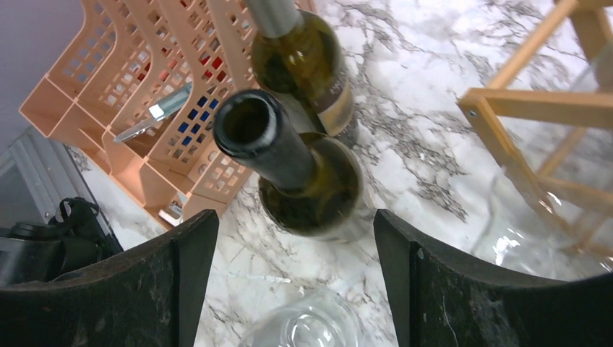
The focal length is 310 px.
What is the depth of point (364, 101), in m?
0.42
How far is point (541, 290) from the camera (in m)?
0.04
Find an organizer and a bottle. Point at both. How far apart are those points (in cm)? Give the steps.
Organizer: pixel (124, 79), depth ≈ 47.5 cm
Bottle: pixel (296, 50), depth ≈ 21.9 cm
Difference in the image plane ≈ 27.9 cm
Depth difference = 47.5 − 21.9 = 25.6 cm
Distance = √(difference in the image plane² + depth difference²) = √(27.9² + 25.6²) = 37.9 cm
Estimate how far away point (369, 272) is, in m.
0.37
